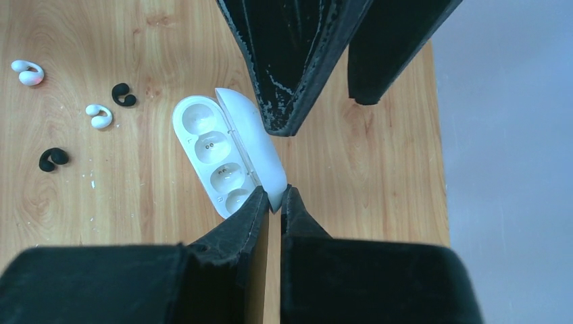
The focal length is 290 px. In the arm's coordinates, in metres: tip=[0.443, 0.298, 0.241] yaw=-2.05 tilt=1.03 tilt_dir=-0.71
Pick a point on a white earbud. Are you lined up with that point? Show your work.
White earbud: at (30, 77)
Spot straight below the gripper: (217, 193)
Offset right in the picture ~ -0.195 m
Offset up in the picture ~ 0.122 m
Picture right, in the arm's axes = (cos(yaw), sin(yaw)) = (cos(-2.05), sin(-2.05)) = (-0.461, -0.887)
Picture up, in the arm's axes = (-sin(yaw), cos(yaw)) = (0.887, -0.461)
Move = offset right * picture right + offset up * picture up = -0.195 * (-0.461, -0.887) + 0.122 * (0.887, -0.461) = (0.198, 0.117) m
New position = tip + move = (0.443, 0.298) + (0.198, 0.117) = (0.641, 0.415) m
Length of the move = sqrt(0.198**2 + 0.117**2) = 0.230 m
Lined up (within 0.02 m)? 0.230 >= 0.02, so no
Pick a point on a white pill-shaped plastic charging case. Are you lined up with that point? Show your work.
White pill-shaped plastic charging case: at (223, 138)
Spot straight below the gripper: (217, 193)
Offset right in the picture ~ -0.026 m (measured in the arm's xy plane; from this camera angle, the point appears right of the landing spot)
Offset up in the picture ~ 0.028 m
Picture right, in the arm's axes = (cos(yaw), sin(yaw)) = (cos(-2.05), sin(-2.05)) = (-0.461, -0.887)
Picture up, in the arm's axes = (-sin(yaw), cos(yaw)) = (0.887, -0.461)
Move = offset right * picture right + offset up * picture up = -0.026 * (-0.461, -0.887) + 0.028 * (0.887, -0.461) = (0.037, 0.010) m
New position = tip + move = (0.443, 0.298) + (0.037, 0.010) = (0.480, 0.308) m
Length of the move = sqrt(0.037**2 + 0.010**2) = 0.038 m
Lined up (within 0.02 m)? 0.038 >= 0.02, so no
